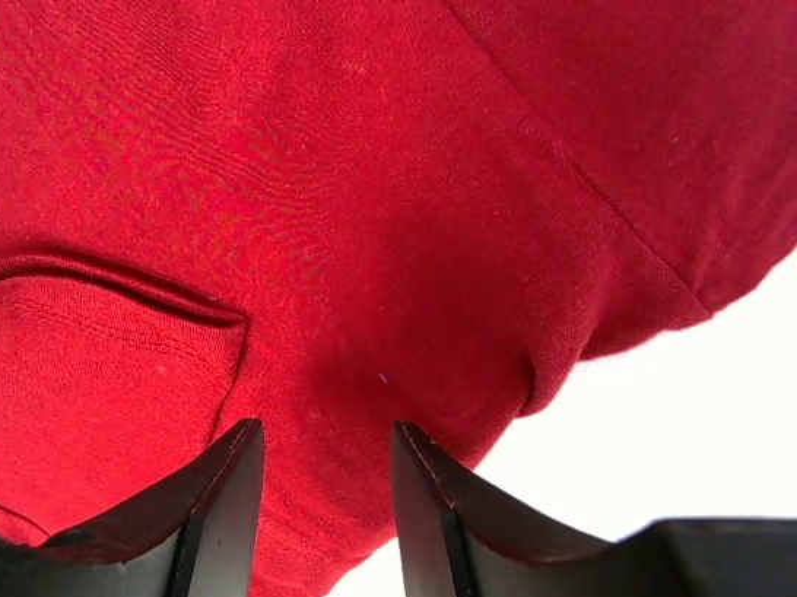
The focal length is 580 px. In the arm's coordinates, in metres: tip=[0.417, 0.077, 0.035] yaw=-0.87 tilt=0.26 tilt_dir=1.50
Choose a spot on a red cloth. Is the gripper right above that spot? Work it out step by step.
Red cloth: at (327, 219)
Where the gripper would land: (338, 380)
Offset right in the image: about -0.004 m
Offset up in the image: about 0.047 m
Image right, in the arm's axes = (cos(yaw), sin(yaw)) = (cos(-0.87), sin(-0.87)) = (0.645, -0.764)
Image up, in the arm's axes = (-sin(yaw), cos(yaw)) = (0.764, 0.645)
Move = offset right * image right + offset up * image up = -0.004 * (0.645, -0.764) + 0.047 * (0.764, 0.645) = (0.033, 0.033) m
Target = tip + move = (0.417, 0.077) + (0.033, 0.033) = (0.450, 0.110) m
Distance to move = sqrt(0.033^2 + 0.033^2) = 0.047 m
Lined up (within 0.02 m)? 0.047 >= 0.02, so no
